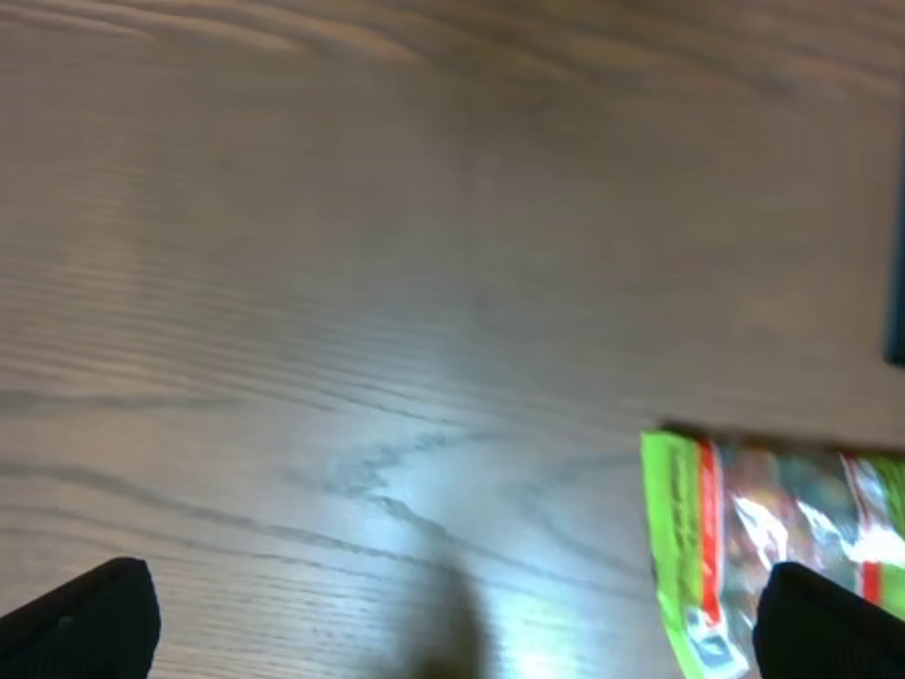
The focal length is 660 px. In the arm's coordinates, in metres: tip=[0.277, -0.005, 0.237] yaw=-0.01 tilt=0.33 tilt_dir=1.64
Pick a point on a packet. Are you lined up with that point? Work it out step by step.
Packet: at (760, 502)
Spot straight below the gripper: (463, 367)
Gap right in the image ≈ 0.148 m
Gap up in the image ≈ -0.062 m
Image right, in the arm's axes = (cos(yaw), sin(yaw)) = (cos(-0.01), sin(-0.01)) = (1.000, -0.010)
Image up, in the arm's axes = (-sin(yaw), cos(yaw)) = (0.010, 1.000)
Move = gap right × image right + gap up × image up = 0.148 × (1.000, -0.010) + (-0.062) × (0.010, 1.000) = (0.147, -0.063) m
Target = tip + move = (0.277, -0.005) + (0.147, -0.063) = (0.424, -0.068) m
Distance to move = √(0.147² + (-0.063)²) = 0.160 m
Lined up (within 0.02 m)? 0.160 ≥ 0.02, so no
